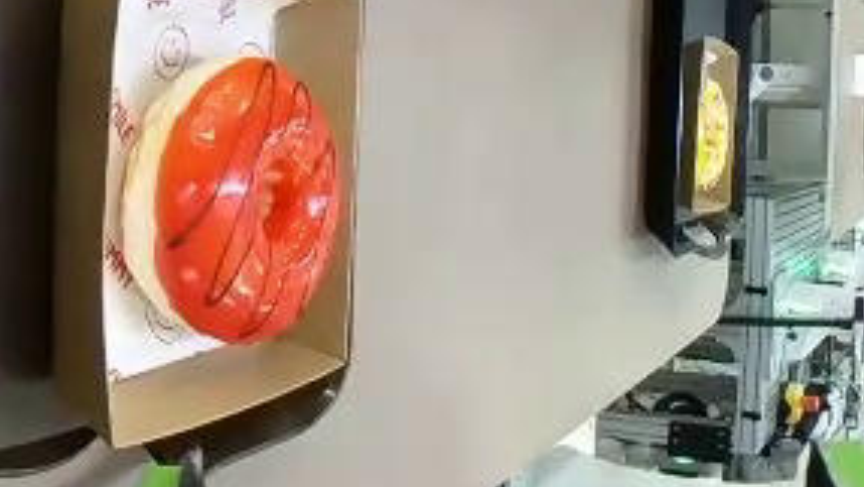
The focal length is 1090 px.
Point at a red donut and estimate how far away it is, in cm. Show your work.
Location: (234, 198)
Opposite edges: (231, 62), (231, 340)
Size in the image = 340 − 62 = 278 px
True size ≈ 8.8 cm
Depth = focal length × true size / size in the image = 1090 × 8.8 / 278 = 34.5 cm
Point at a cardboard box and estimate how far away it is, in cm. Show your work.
Location: (708, 58)
Opposite edges: (709, 37), (709, 210)
Size in the image = 210 − 37 = 173 px
True size ≈ 15.1 cm
Depth = focal length × true size / size in the image = 1090 × 15.1 / 173 = 95.1 cm
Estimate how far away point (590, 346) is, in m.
0.766
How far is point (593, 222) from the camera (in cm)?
75.8
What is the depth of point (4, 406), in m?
0.289
